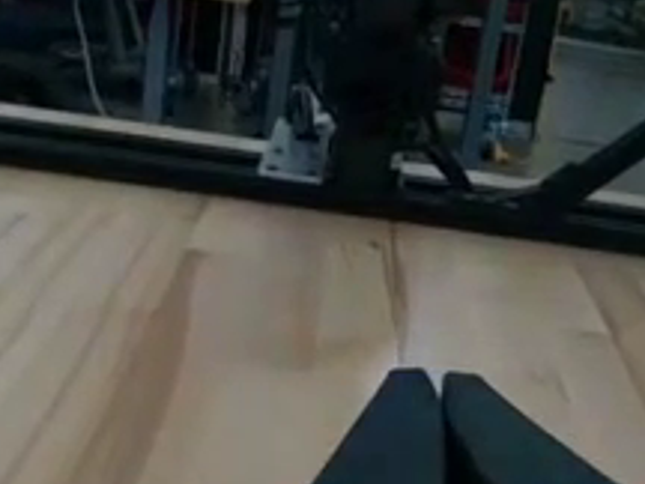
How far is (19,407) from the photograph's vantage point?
459 millimetres

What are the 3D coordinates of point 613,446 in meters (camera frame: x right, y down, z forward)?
(0.152, 0.106, 0.493)

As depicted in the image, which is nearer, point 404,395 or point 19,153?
point 404,395

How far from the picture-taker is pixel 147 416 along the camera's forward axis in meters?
0.46

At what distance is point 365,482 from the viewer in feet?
0.25

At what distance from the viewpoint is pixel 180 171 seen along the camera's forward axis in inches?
32.03

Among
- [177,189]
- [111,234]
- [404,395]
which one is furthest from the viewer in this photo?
[177,189]

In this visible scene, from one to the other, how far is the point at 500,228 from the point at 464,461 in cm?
74.4

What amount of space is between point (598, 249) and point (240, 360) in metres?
0.40

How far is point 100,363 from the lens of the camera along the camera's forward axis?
1.675 ft

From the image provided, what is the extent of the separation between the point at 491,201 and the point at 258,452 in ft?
1.40

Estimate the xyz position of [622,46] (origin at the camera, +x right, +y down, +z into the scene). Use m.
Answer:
(1.693, -1.098, 5.372)

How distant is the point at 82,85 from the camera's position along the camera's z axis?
11.341ft

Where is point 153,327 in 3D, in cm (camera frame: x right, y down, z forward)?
(-9.6, 4.9, 55.8)

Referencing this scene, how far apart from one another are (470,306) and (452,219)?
17.4cm

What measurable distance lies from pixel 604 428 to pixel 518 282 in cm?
21.0

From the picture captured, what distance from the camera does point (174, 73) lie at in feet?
11.66

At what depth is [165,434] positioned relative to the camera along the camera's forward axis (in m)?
0.45

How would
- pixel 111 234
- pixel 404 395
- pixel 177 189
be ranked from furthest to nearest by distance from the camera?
pixel 177 189, pixel 111 234, pixel 404 395

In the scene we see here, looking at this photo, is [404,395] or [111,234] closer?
[404,395]

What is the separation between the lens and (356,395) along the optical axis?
51.3cm

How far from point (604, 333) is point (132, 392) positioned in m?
0.32
